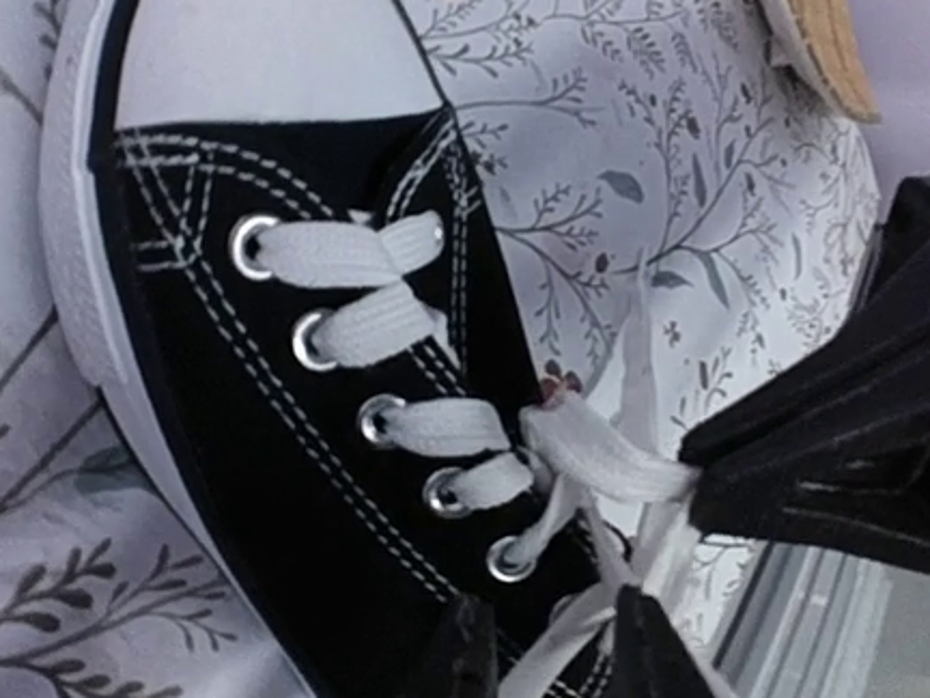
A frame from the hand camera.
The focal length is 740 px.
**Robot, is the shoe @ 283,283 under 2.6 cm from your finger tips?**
no

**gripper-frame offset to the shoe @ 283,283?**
left: 3.9 cm, then up: 3.9 cm, then forward: 2.7 cm

